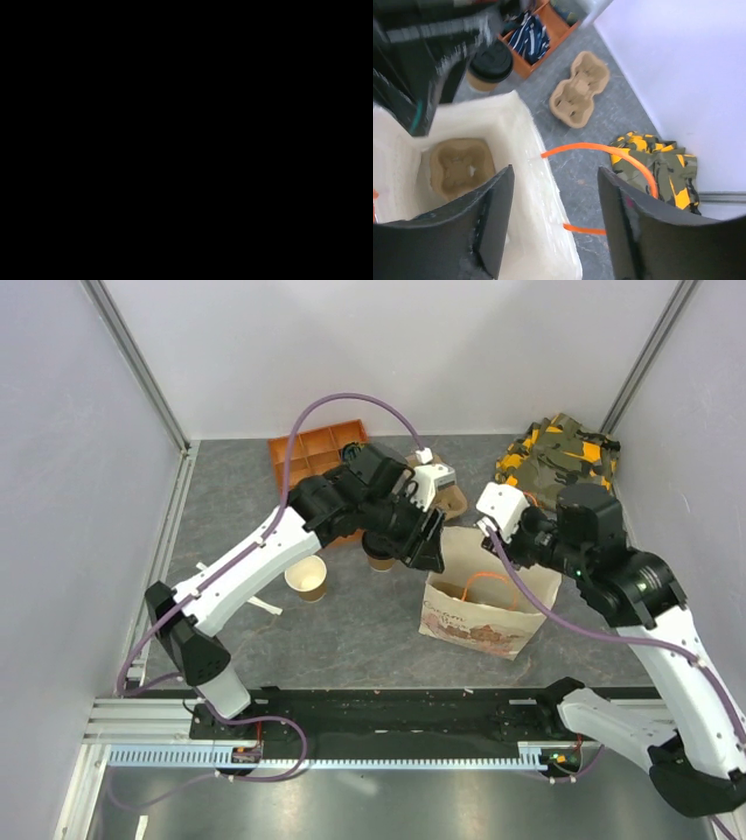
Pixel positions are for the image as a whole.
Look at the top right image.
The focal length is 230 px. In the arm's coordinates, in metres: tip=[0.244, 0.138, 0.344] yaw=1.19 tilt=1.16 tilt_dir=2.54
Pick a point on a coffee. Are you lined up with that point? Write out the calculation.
Coffee: at (490, 65)
Going straight down, the gripper lands at: (476, 188)
Error right in the image: about -0.009 m, after correcting for the viewing angle (in raw pixels, the point is right of the landing spot)
Error up in the image: about 0.205 m
Image right, in the arm's axes = (cos(yaw), sin(yaw)) = (cos(1.19), sin(1.19)) = (0.372, 0.928)
Image up, in the arm's axes = (-sin(yaw), cos(yaw)) = (-0.928, 0.372)
Move = error right * image right + error up * image up = -0.009 * (0.372, 0.928) + 0.205 * (-0.928, 0.372) = (-0.194, 0.068) m
Goal = tip + move = (0.244, 0.138) + (-0.194, 0.068) = (0.050, 0.206) m
Distance to move = sqrt((-0.194)^2 + 0.068^2) = 0.206 m
Lined up (within 0.02 m)? 0.206 >= 0.02, so no
